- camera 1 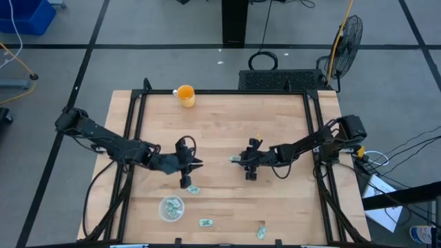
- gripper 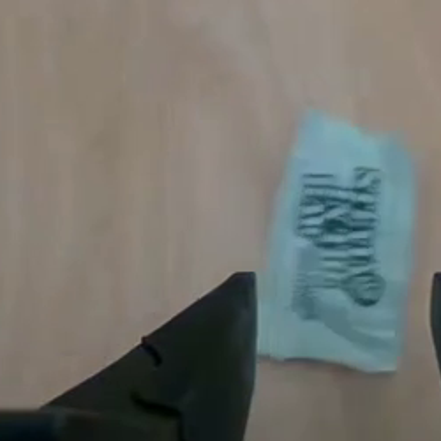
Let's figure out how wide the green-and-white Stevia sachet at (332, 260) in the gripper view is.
I'd estimate 3.4 cm.

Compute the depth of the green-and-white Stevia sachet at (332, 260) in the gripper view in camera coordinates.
Around 12.9 cm.

